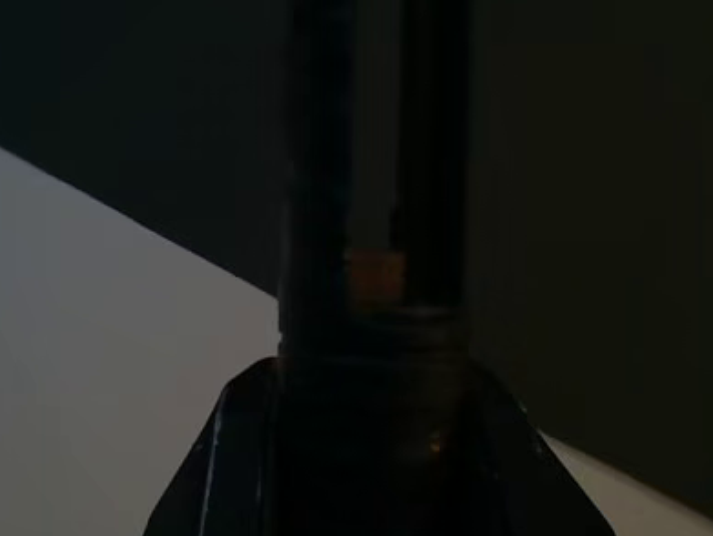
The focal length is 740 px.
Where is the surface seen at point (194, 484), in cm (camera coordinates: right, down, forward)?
(-1.6, 2.2, 7.4)

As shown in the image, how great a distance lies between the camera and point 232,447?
77mm

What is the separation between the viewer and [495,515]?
73 mm

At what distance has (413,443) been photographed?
3.15 inches

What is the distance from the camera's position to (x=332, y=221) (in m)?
0.09

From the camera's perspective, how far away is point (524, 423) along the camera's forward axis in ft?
0.27

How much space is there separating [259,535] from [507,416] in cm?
3.0

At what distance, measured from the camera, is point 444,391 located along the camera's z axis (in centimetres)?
8.0

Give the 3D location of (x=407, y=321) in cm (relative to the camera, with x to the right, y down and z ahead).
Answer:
(0.5, 0.6, 7.8)

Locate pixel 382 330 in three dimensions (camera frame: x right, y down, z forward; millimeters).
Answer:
(3, 7, 78)

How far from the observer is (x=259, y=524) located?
7.0cm

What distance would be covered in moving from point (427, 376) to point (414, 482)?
0.45 inches

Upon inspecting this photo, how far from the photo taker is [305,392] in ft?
0.27

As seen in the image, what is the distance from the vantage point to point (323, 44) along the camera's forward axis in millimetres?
75
